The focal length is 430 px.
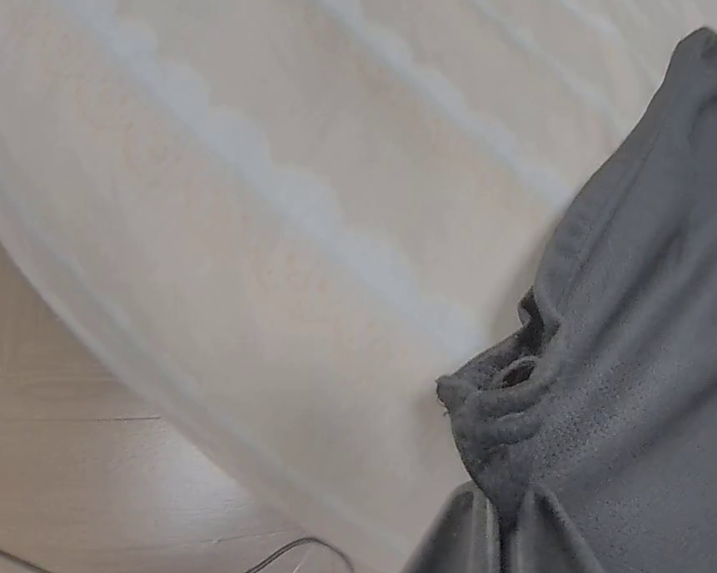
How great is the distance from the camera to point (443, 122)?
15.2 cm

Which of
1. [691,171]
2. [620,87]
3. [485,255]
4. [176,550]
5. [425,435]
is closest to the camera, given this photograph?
[425,435]

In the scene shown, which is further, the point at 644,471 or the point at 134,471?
the point at 134,471

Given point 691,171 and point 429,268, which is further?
point 691,171

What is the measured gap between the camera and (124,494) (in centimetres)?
43.6

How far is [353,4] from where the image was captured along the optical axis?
161mm

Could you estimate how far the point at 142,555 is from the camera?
16.50 inches

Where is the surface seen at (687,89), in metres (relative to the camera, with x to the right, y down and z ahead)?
(0.196, -0.126, 0.199)

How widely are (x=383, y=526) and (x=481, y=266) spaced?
0.281 ft

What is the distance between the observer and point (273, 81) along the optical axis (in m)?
0.139

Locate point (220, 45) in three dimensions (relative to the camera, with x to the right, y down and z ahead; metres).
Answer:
(-0.051, -0.080, 0.139)

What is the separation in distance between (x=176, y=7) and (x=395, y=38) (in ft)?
0.275

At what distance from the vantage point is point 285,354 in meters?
0.116

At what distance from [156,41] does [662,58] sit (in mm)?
294

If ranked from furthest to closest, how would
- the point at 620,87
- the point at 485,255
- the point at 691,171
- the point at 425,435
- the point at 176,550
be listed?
the point at 176,550
the point at 620,87
the point at 691,171
the point at 485,255
the point at 425,435

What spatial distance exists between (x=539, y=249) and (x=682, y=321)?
0.071m

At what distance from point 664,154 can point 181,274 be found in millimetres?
207

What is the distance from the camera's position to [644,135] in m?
0.174

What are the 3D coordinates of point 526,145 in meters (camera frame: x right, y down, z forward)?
(0.065, -0.057, 0.158)

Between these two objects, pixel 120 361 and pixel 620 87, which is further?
pixel 620 87

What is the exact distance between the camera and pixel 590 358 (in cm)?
12.9

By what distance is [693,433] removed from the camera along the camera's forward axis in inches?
5.10

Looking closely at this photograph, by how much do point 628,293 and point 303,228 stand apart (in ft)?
0.382
